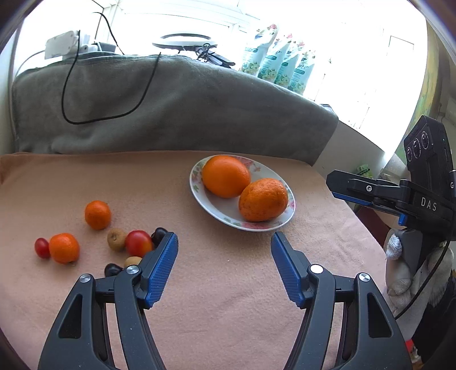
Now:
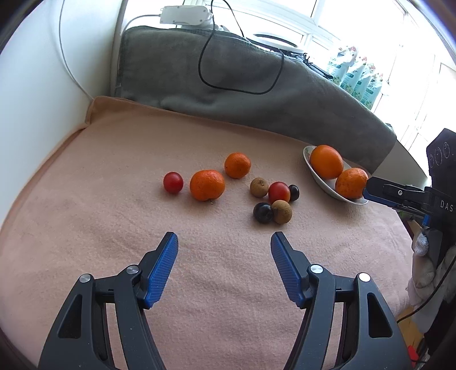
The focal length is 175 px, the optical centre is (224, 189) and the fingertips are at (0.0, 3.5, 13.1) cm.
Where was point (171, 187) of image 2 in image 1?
[40, 253]
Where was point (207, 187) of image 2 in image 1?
[57, 254]
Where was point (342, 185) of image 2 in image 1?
[243, 207]
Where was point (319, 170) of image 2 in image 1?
[213, 191]
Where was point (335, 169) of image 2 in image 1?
[235, 185]
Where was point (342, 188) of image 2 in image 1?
[244, 211]
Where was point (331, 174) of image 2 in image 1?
[232, 192]
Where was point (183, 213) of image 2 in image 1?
[52, 278]
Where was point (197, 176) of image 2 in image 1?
[51, 242]
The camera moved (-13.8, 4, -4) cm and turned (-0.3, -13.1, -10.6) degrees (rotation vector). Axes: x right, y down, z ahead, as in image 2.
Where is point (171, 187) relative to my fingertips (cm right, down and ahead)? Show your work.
Match in image 1: (40, 253)
Lens distortion: too large to triangulate
Estimated depth ≈ 19.2 cm
Right of the camera ≈ -6.0 cm
Down from the camera ≈ -0.2 cm
Offset = (right, down, depth) - fingertips = (-6.0, -0.2, 19.2) - (0.0, 3.5, 13.1) = (-6.0, -3.7, 6.1) cm
Between the fingers? no
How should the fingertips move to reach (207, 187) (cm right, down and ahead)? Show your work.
Match in image 1: (57, 254)
Lens distortion: too large to triangulate
Estimated depth ≈ 18.9 cm
Right of the camera = (x - centre x) * depth / focal length = (207 - 224) * 18.9 / 175 = -1.8 cm
Down from the camera = (y - centre y) * depth / focal length = (187 - 189) * 18.9 / 175 = -0.2 cm
Offset = (right, down, depth) - fingertips = (-1.8, -0.2, 18.9) - (0.0, 3.5, 13.1) = (-1.8, -3.7, 5.8) cm
Between the fingers? no
